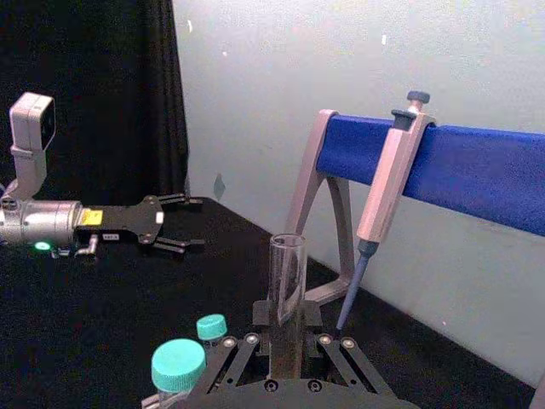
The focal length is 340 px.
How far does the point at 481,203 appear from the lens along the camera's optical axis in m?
0.26

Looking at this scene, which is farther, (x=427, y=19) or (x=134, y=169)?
(x=134, y=169)

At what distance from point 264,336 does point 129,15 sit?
1020 millimetres

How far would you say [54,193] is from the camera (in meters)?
0.91

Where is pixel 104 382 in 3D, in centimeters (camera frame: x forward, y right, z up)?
(34.7, -17.4, -18.6)

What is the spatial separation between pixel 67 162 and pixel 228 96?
0.49 metres

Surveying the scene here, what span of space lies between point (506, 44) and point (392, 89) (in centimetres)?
13.4

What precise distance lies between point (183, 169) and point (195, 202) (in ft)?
2.04

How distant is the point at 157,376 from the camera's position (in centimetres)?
20.5

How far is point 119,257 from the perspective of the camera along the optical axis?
2.015 feet

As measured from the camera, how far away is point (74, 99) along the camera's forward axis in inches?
34.51

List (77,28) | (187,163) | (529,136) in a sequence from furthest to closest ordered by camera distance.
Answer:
(187,163)
(77,28)
(529,136)

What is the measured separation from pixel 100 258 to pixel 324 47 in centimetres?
53.1

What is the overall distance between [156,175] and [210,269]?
0.56m

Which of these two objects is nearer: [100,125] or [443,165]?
[443,165]

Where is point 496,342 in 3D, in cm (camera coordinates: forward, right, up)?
(38.5, 26.2, -15.9)

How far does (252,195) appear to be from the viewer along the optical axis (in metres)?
0.78

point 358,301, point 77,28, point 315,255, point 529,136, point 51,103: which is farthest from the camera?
point 77,28

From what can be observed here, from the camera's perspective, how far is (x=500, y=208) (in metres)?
0.25

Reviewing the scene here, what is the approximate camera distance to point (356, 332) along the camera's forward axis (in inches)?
16.96

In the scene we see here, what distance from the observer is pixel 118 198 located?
1011 mm

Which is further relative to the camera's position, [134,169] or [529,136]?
[134,169]

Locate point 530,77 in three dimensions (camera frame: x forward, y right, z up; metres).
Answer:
(0.318, 0.249, 0.122)
